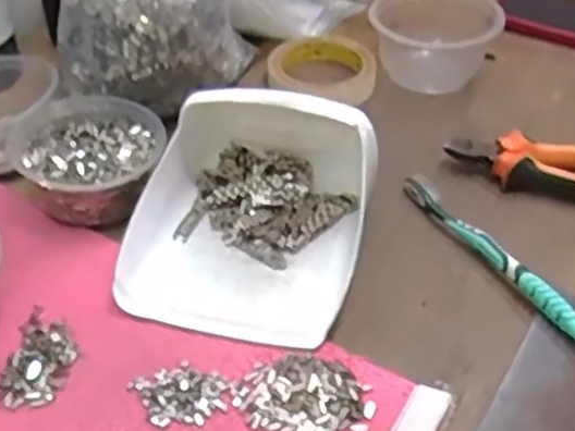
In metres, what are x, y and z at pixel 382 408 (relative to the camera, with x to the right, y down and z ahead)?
(0.055, 0.112, 0.454)

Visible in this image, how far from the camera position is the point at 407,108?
708mm

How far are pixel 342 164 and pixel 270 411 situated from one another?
209 millimetres

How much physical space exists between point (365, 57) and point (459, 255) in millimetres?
239

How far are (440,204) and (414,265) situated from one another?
0.064m

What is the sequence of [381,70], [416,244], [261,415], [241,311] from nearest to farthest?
[261,415] → [241,311] → [416,244] → [381,70]

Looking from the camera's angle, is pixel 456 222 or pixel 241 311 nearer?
pixel 241 311

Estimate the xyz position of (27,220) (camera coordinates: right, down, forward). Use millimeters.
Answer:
(-194, 4, 572)

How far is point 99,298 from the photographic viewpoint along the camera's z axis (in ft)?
1.688

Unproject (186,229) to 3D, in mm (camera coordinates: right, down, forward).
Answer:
(-73, 10, 564)

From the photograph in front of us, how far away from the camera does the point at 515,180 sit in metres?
0.609

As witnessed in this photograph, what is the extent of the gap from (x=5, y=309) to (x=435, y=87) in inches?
16.87

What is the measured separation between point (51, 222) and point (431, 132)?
330 millimetres

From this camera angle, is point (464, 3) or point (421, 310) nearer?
point (421, 310)

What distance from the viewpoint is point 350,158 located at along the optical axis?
1.885 feet

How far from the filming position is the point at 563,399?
0.458m

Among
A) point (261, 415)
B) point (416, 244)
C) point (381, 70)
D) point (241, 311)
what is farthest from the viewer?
point (381, 70)

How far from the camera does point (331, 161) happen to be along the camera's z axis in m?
0.586

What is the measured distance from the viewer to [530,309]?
0.519 metres

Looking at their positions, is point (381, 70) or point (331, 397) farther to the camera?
point (381, 70)

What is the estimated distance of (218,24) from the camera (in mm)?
644

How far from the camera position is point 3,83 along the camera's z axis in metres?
0.700

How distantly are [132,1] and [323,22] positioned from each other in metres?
0.269
